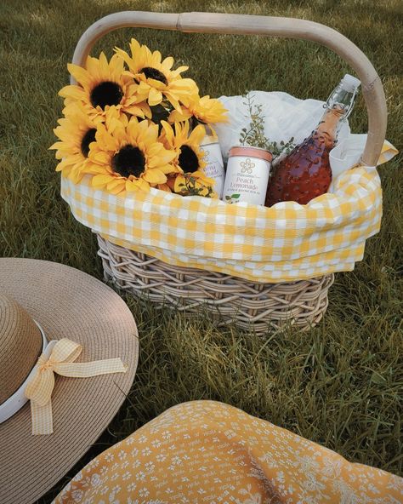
width of the wicker picnic basket at x=217, y=283? In cm, please. Leave out the unit. Answer: 43.5
Tell which is farther away: the yellow ribbon at x=65, y=369 or the glass bottle at x=313, y=152. Answer: glass bottle
Is the breadth of the bouquet of sunflowers at x=135, y=124 smaller than 10 cm? Answer: no
